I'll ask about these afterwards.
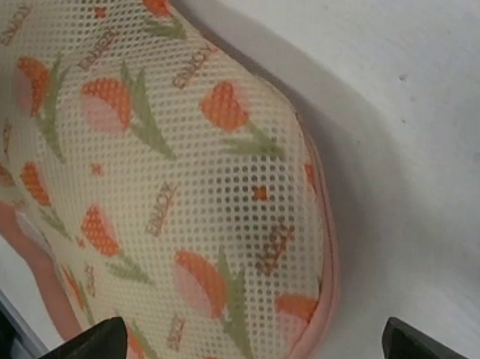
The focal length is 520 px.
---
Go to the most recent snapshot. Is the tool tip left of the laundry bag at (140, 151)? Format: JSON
{"estimate": false}
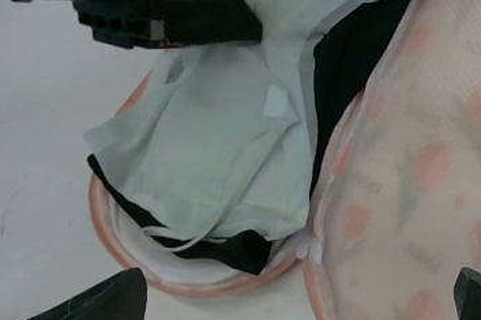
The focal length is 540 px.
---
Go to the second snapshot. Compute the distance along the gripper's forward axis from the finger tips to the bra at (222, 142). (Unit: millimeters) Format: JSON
{"estimate_mm": 162}
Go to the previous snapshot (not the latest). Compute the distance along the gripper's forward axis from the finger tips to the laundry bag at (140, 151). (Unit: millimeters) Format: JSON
{"estimate_mm": 80}
